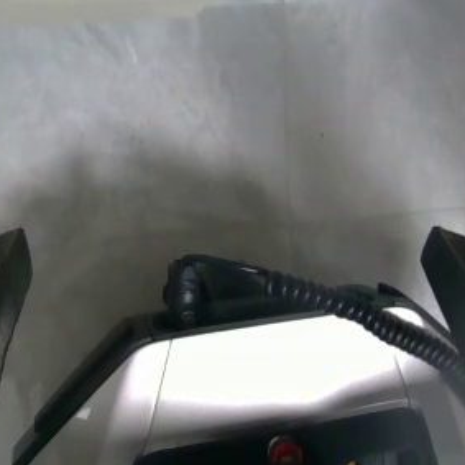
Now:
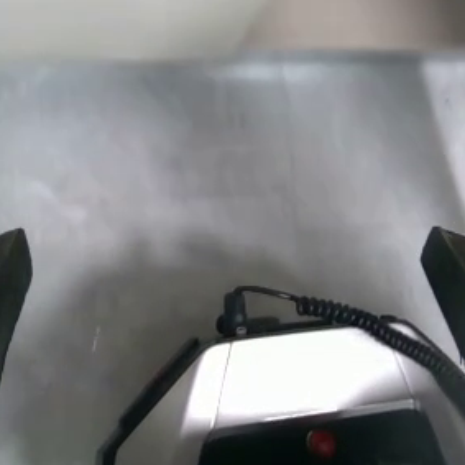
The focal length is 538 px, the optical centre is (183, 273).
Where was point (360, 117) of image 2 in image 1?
[384, 67]
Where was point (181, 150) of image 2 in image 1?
[139, 123]
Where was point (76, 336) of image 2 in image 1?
[16, 355]
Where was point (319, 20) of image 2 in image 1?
out of view
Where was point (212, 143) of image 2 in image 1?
[181, 112]
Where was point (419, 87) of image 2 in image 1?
out of view
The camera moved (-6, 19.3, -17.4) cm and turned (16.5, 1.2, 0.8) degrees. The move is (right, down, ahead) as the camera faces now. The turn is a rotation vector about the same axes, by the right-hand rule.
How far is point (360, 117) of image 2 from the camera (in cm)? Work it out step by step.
Same point in image 1: (384, 67)
Lens distortion: small
With the camera's turn undone = (384, 67) rotated by (-16.5, -1.2, -0.8) degrees = (357, 229)
Disparity in y = 229 - 117 = 112 px
Pixels from centre = 229 - 273 = -44 px
Depth = (focal length * move down - pixels from centre * move ahead) / disparity = (538 * 19.3 - (-44) * (-17.4)) / 112 = (10383.4 - 765.6) / 112 = 9617.8 / 112 = 85.9 cm
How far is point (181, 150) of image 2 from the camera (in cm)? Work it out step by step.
Same point in image 1: (139, 123)
Lens distortion: small
With the camera's turn undone = (139, 123) rotated by (-16.5, -1.2, -0.8) degrees = (128, 282)
Disparity in y = 282 - 150 = 132 px
Pixels from centre = 282 - 273 = 9 px
Depth = (focal length * move down - pixels from centre * move ahead) / disparity = (538 * 19.3 - 9 * (-17.4)) / 132 = (10383.4 - (-156.6)) / 132 = 10540 / 132 = 79.8 cm
